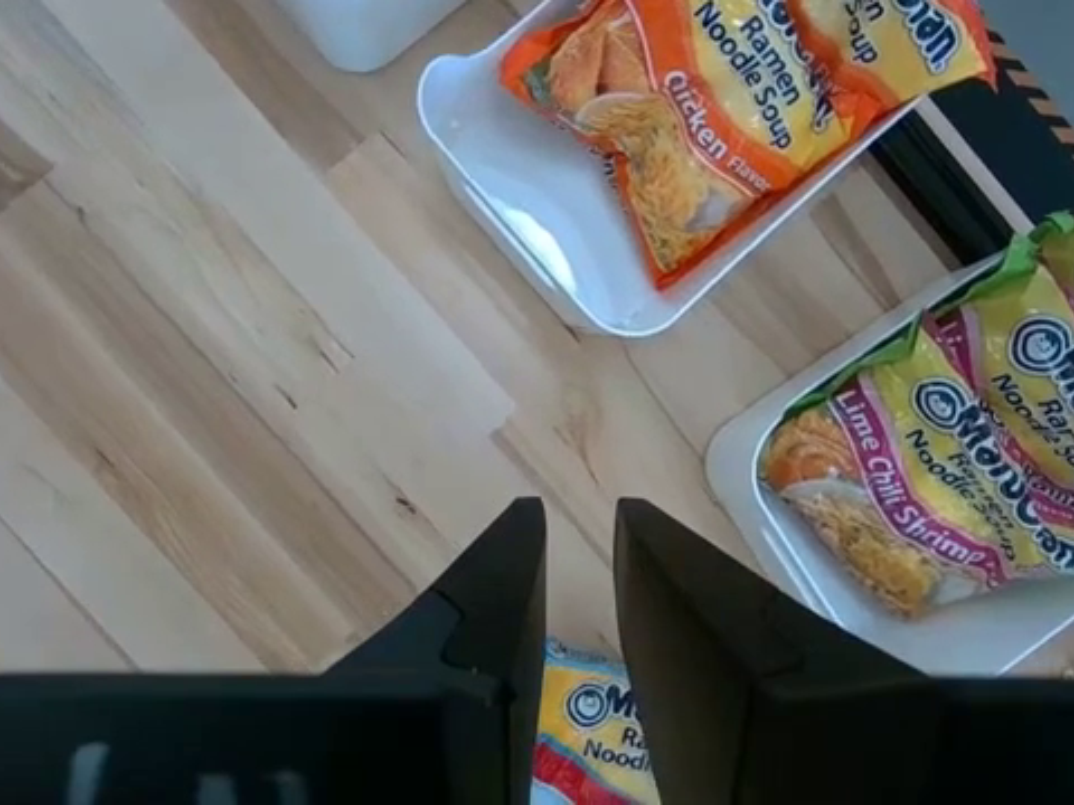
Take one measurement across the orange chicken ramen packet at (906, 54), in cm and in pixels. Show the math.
Real size ≈ 6.5 cm
Edges: (817, 54), (990, 54)
Size in the image = 990 − 817 = 173 px
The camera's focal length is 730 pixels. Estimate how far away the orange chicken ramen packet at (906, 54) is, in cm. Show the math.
Depth = focal length × real size ÷ size in the image = 730 × 6.5 ÷ 173 = 27.4 cm
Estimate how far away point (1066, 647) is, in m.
0.387
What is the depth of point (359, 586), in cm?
35.3
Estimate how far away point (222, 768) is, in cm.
3.5
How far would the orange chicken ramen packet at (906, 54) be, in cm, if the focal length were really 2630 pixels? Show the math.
Depth = focal length × real size ÷ size in the image = 2630 × 6.5 ÷ 173 = 98.8 cm
